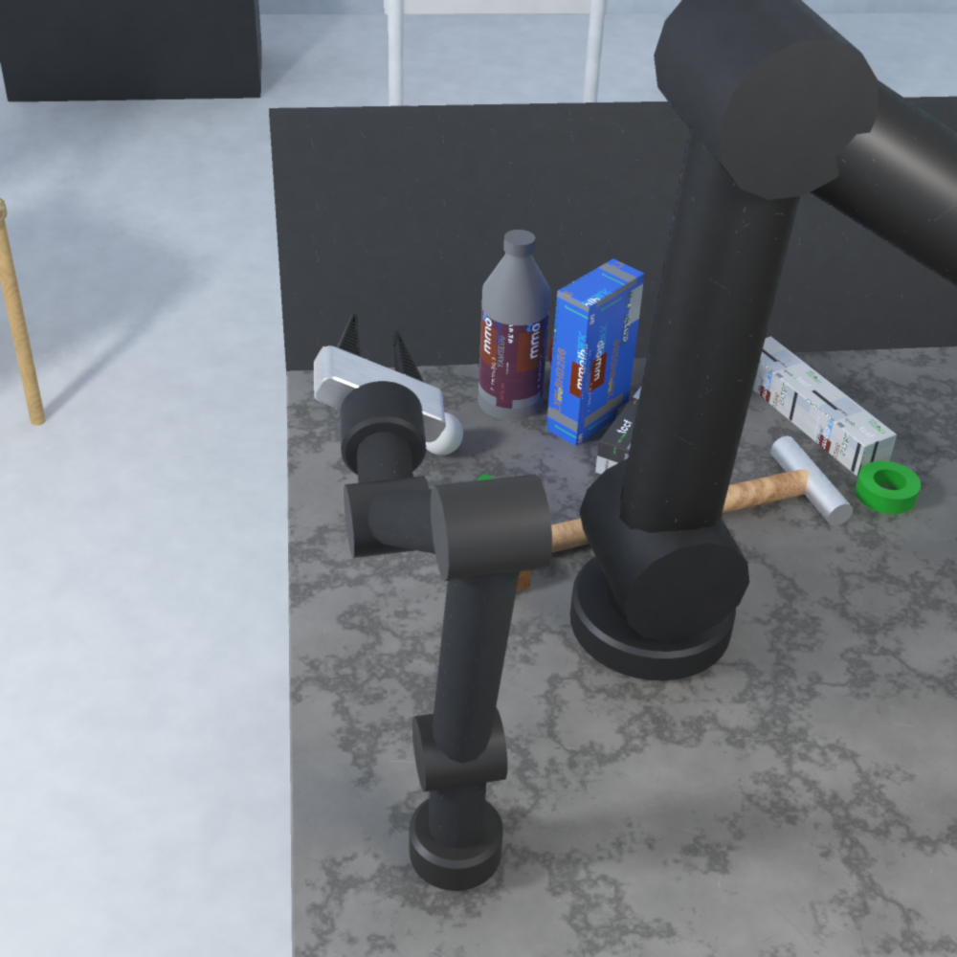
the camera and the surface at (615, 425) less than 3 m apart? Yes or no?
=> yes
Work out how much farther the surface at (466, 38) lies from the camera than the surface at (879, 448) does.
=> ~2.78 m
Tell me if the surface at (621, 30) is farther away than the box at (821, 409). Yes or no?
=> yes
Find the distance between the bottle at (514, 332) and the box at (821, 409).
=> ~0.32 m
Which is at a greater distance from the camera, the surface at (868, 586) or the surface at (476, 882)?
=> the surface at (868, 586)
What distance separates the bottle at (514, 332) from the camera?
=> ~1.39 m
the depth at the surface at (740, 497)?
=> ~1.34 m
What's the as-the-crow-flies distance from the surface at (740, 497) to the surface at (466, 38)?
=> ~3.14 m
